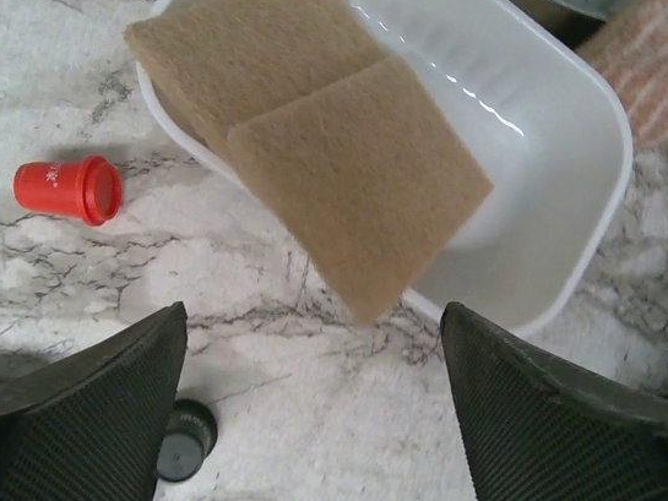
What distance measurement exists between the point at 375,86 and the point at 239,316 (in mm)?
148

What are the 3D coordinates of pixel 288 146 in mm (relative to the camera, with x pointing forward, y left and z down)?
(208, 20, -45)

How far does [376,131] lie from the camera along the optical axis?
246mm

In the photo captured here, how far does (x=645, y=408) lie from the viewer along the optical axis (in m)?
0.072

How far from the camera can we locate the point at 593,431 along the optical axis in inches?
2.73

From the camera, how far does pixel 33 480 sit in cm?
6.9

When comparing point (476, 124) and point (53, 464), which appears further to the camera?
point (476, 124)

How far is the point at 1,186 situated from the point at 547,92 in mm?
306

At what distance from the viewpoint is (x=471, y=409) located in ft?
0.403

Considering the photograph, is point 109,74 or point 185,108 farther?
point 109,74

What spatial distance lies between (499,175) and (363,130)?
117 mm

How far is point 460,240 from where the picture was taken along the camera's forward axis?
11.95 inches

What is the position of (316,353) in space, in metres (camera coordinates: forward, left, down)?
(0.281, 0.010, 0.060)

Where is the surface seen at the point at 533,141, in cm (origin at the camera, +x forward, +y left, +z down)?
(29.9, -12.3, -6.7)

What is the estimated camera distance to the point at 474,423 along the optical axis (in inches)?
4.71

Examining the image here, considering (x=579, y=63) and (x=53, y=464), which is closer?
(x=53, y=464)

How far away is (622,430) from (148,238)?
25.1 cm

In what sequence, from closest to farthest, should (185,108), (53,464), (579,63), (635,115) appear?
(53,464), (185,108), (579,63), (635,115)

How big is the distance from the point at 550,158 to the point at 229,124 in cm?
19.6

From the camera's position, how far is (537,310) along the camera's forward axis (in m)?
0.255

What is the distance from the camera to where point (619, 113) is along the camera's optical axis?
262mm

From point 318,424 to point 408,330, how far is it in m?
0.078

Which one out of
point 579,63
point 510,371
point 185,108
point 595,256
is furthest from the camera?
point 595,256
